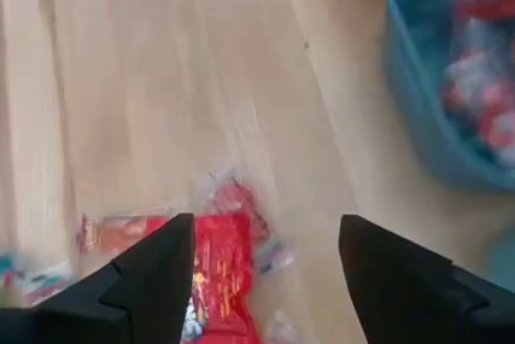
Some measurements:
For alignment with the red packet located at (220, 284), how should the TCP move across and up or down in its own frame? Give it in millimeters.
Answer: 18 millimeters to the left; 95 millimeters down
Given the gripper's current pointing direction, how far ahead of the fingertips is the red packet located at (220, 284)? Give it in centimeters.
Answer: 9.4 centimeters
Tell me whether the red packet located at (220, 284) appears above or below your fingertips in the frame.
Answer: below
